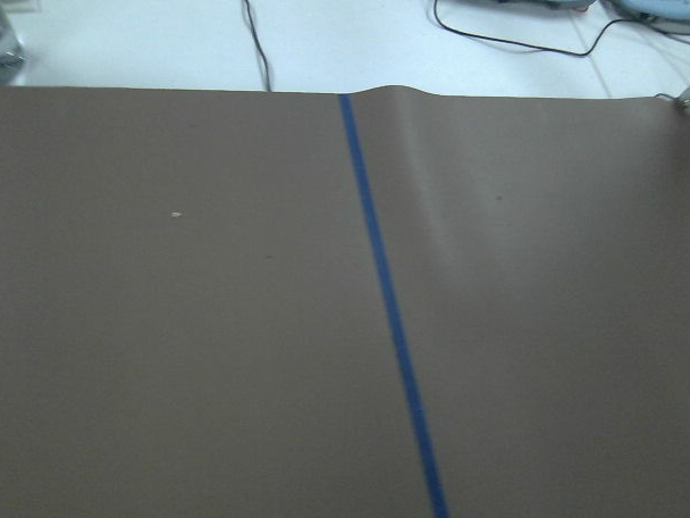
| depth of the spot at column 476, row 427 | 368 mm |
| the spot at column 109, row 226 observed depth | 387 mm |
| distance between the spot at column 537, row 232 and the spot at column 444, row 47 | 353 mm |
